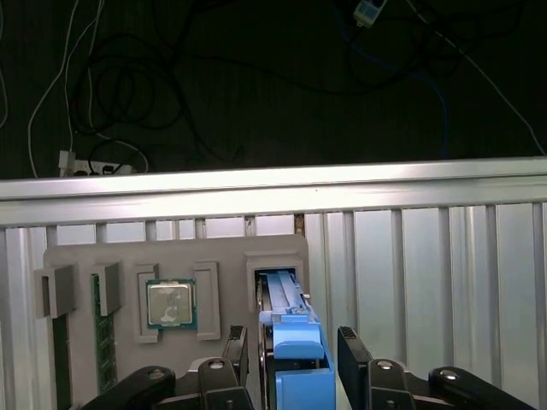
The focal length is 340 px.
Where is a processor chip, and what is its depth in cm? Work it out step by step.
Pixel: (171, 304)
Edge pixels: (146, 304), (194, 303)
Size in the image = sqrt((194 - 146)^2 + (304 - 303)^2) = 48 px
Actual size: about 3.6 cm
Depth = focal length * actual size / size in the image = 340 * 3.6 / 48 = 25.5 cm
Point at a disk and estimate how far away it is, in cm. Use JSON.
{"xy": [282, 295], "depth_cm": 17.9}
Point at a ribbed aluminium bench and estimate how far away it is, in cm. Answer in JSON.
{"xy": [427, 282], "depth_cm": 27.7}
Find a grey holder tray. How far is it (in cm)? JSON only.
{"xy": [85, 256], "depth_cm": 26.1}
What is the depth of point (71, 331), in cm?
26.2
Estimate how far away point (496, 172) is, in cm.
27.5
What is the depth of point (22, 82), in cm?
109.9
